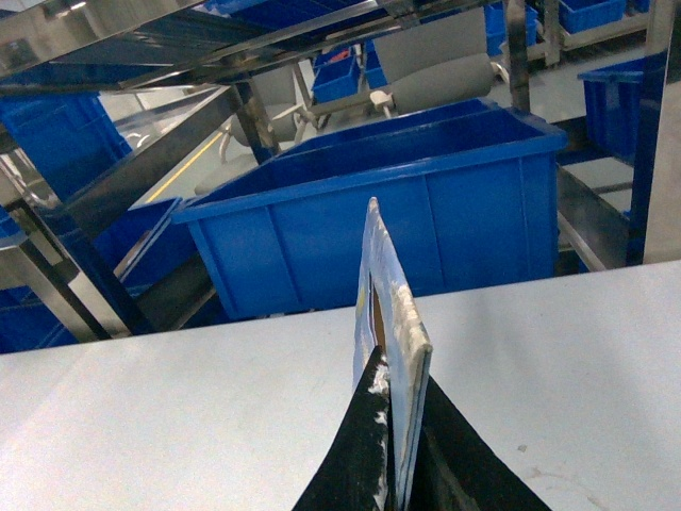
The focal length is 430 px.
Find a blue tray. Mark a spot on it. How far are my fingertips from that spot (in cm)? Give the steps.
Where the fingertips would meet: pixel (386, 360), depth ≈ 10.0 cm
Blue tray: pixel (464, 185), depth ≈ 46.1 cm
Forward = object depth - fingertip depth = 46.1 - 10.0 = 36.1 cm
Right of the fingertips ≈ 11.5 cm
Down from the fingertips ≈ -10.7 cm
Total distance = √(forward² + right² + down²) = √(36.1² + 11.5² + (-10.7)²) = 39.4 cm
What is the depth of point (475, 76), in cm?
149.2
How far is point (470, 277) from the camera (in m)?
0.512
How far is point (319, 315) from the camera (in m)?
0.479
